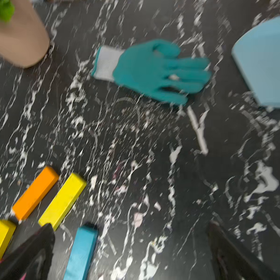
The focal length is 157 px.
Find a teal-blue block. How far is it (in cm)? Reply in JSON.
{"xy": [81, 254], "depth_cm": 22.8}
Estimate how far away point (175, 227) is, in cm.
22.6
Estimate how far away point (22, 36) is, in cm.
30.6
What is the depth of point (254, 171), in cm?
22.6
